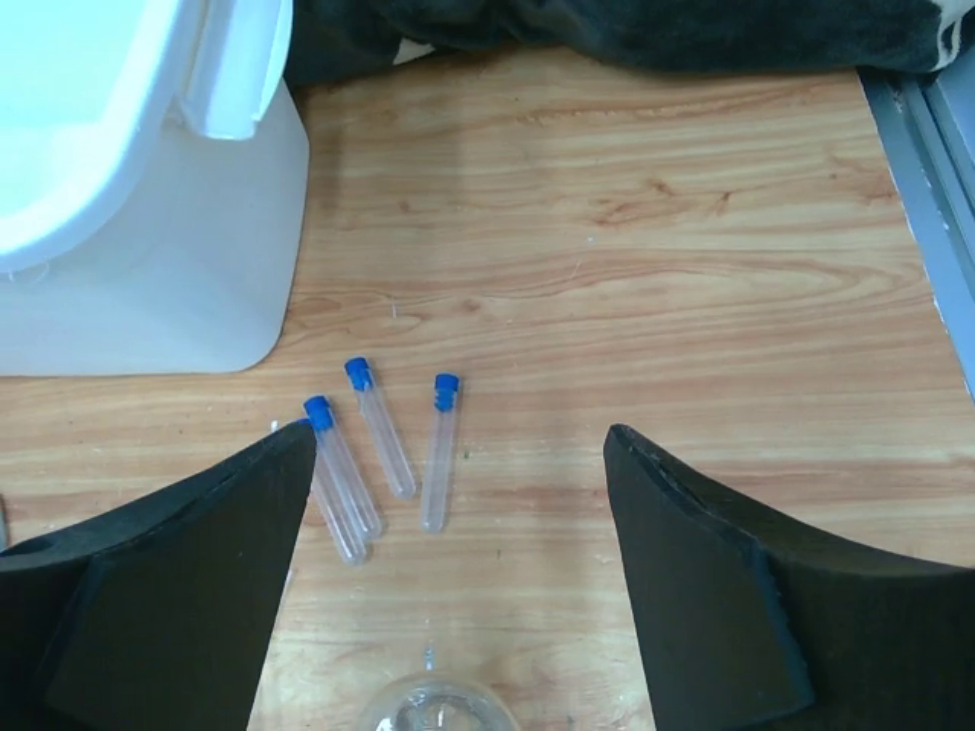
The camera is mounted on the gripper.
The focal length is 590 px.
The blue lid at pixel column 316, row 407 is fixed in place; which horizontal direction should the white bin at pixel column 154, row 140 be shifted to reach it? right
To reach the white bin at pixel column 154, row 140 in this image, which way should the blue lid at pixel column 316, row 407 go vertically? up
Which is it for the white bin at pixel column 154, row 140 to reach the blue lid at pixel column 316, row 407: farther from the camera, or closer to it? farther
